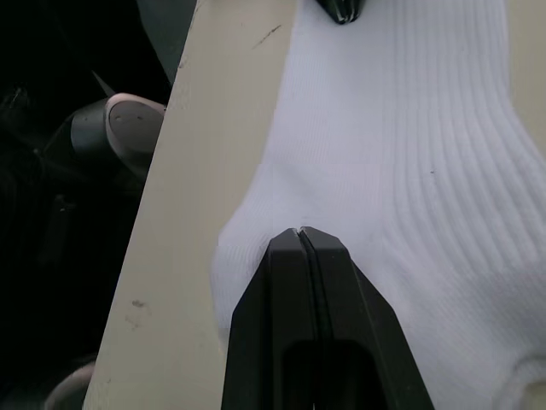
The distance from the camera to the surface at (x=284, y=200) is 11.0 cm.
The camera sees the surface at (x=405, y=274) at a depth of 8.8 cm.
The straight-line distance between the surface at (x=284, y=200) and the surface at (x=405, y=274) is 4.3 cm.
